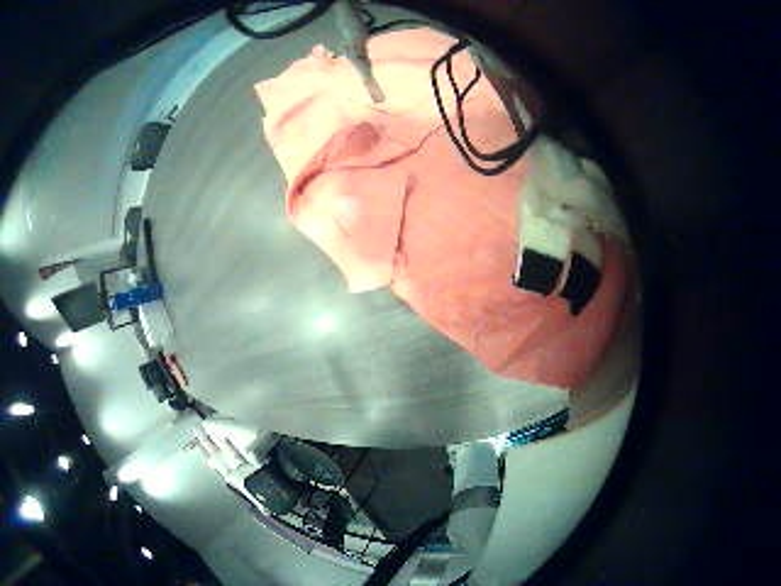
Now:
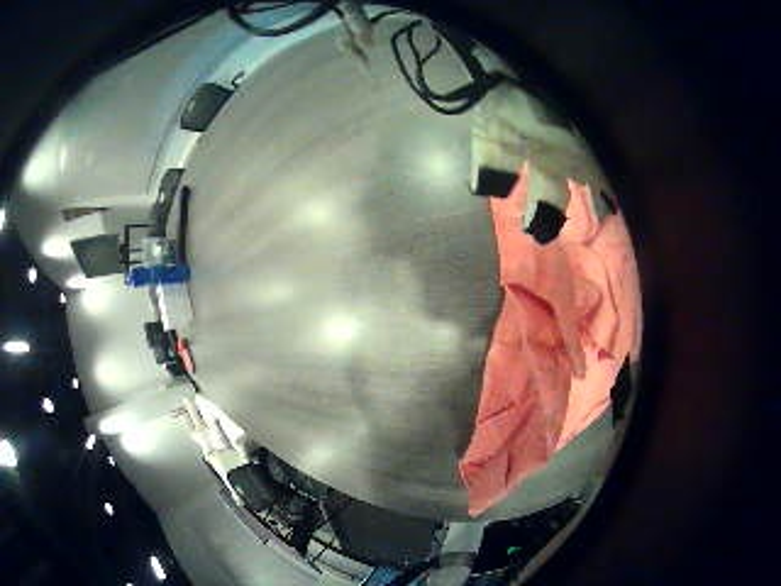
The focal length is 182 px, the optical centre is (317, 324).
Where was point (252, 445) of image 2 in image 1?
[263, 448]
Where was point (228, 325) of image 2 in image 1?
[198, 317]
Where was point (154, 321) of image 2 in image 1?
[148, 360]
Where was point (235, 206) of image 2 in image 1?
[185, 219]
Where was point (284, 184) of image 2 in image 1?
[211, 191]
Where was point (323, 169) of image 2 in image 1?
[231, 172]
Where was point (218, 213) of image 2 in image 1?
[174, 230]
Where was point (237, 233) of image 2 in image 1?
[189, 238]
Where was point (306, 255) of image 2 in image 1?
[231, 232]
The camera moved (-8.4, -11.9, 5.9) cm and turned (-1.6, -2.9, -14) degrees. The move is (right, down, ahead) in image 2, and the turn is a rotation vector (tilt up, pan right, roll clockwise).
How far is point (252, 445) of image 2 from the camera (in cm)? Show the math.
Match in image 1: (263, 448)
Lens distortion: too large to triangulate
Depth ~ 121.9 cm
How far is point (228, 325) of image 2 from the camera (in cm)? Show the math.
Match in image 1: (198, 317)
Lens distortion: too large to triangulate
Depth ~ 44.0 cm
